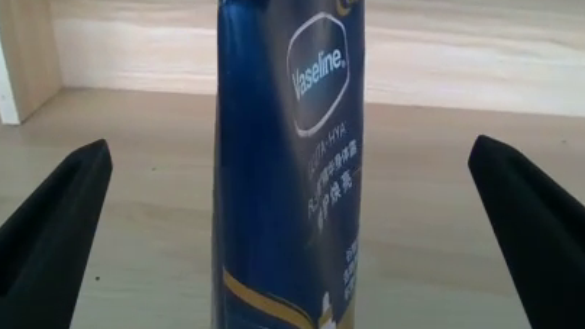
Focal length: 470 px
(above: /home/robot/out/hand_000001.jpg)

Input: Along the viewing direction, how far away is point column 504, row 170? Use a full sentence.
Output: The camera is separated from point column 504, row 170 by 4.3 inches.
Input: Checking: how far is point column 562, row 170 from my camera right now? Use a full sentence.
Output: The camera is separated from point column 562, row 170 by 15.5 inches.
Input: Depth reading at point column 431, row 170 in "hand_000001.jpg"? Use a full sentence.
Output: Point column 431, row 170 in "hand_000001.jpg" is at a depth of 14.9 inches.
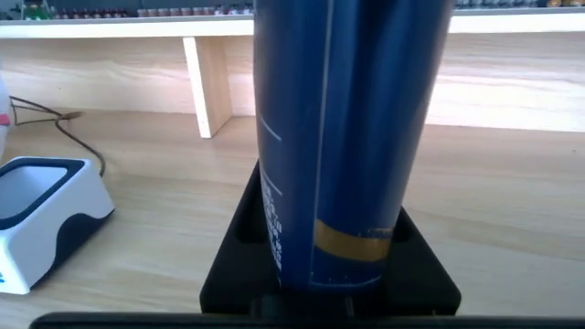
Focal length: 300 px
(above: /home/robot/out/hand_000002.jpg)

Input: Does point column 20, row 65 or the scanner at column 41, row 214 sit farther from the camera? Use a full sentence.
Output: For point column 20, row 65 versus the scanner at column 41, row 214, the deeper object is point column 20, row 65.
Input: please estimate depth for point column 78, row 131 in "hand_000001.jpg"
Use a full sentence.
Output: Measured from the camera, point column 78, row 131 in "hand_000001.jpg" is 15.8 inches away.
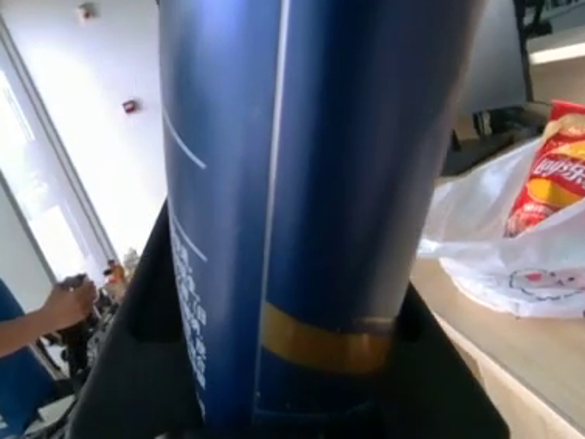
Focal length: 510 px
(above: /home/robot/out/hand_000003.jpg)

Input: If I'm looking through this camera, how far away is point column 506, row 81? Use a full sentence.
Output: From the viewpoint of this photo, point column 506, row 81 is 36.5 inches away.
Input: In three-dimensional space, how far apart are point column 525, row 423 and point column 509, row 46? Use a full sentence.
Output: Point column 509, row 46 lies at a distance from point column 525, row 423 of about 27.1 inches.
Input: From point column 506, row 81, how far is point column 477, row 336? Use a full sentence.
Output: The vector from point column 506, row 81 to point column 477, row 336 has a length of 22.9 inches.
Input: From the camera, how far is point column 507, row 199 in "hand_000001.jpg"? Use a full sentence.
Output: Point column 507, row 199 in "hand_000001.jpg" sits 4.2 inches from the camera.
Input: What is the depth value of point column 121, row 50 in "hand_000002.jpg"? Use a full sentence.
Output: From the lens, point column 121, row 50 in "hand_000002.jpg" is about 20.3 inches away.
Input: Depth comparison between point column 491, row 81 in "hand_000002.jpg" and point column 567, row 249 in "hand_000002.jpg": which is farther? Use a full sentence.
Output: Comparing point column 491, row 81 in "hand_000002.jpg" with point column 567, row 249 in "hand_000002.jpg", the object at greater depth is point column 491, row 81 in "hand_000002.jpg".
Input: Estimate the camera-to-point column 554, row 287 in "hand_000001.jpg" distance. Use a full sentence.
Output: Along the camera's viewing axis, point column 554, row 287 in "hand_000001.jpg" is 3.6 inches out.
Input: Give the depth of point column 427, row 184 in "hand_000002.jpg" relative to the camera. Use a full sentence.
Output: Point column 427, row 184 in "hand_000002.jpg" has a depth from the camera of 12.9 inches.
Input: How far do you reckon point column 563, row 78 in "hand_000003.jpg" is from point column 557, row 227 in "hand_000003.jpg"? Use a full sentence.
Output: A straight line from point column 563, row 78 in "hand_000003.jpg" to point column 557, row 227 in "hand_000003.jpg" would be 26.4 inches long.
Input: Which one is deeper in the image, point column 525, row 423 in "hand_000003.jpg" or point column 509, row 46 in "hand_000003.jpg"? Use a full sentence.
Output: Comparing point column 509, row 46 in "hand_000003.jpg" with point column 525, row 423 in "hand_000003.jpg", the object at greater depth is point column 509, row 46 in "hand_000003.jpg".
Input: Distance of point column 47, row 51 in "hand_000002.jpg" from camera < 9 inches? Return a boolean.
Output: false
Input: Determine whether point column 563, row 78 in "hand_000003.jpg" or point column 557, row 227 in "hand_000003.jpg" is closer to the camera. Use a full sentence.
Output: Of point column 563, row 78 in "hand_000003.jpg" and point column 557, row 227 in "hand_000003.jpg", the shallower in depth is point column 557, row 227 in "hand_000003.jpg".
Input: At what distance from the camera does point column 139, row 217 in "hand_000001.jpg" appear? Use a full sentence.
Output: The depth of point column 139, row 217 in "hand_000001.jpg" is 11.9 inches.
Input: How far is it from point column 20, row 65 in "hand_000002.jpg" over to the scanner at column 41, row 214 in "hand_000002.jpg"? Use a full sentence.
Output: The straight-line distance between point column 20, row 65 in "hand_000002.jpg" and the scanner at column 41, row 214 in "hand_000002.jpg" is 22.2 inches.
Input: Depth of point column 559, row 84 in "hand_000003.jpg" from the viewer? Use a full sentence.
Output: From where the picture was taken, point column 559, row 84 in "hand_000003.jpg" is about 39.7 inches away.
